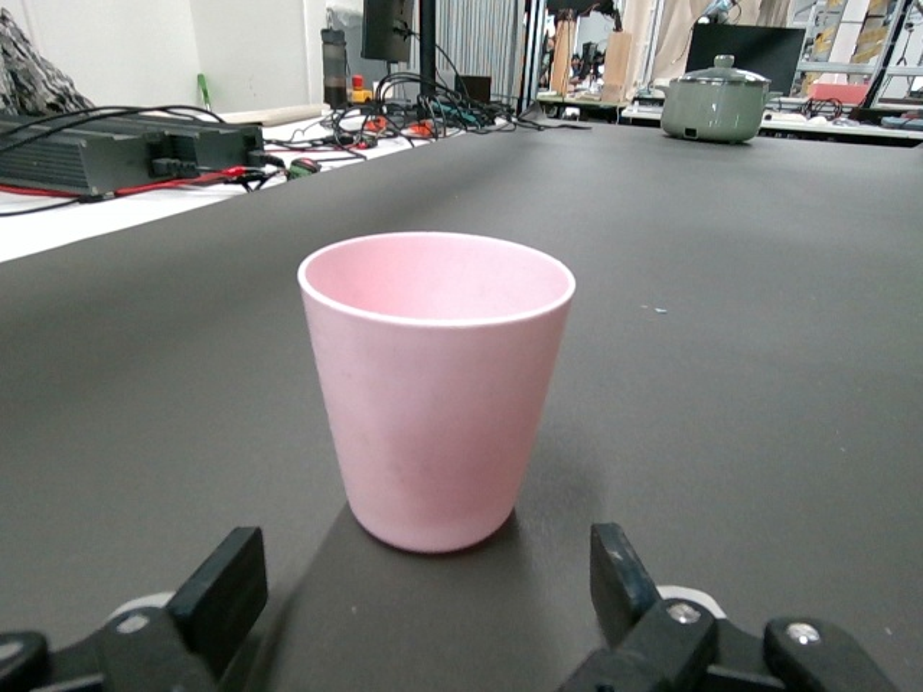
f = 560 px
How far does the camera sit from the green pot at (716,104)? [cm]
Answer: 133.2
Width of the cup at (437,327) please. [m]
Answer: 0.063
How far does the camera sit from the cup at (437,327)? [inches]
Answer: 4.8
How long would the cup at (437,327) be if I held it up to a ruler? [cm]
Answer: 9.8
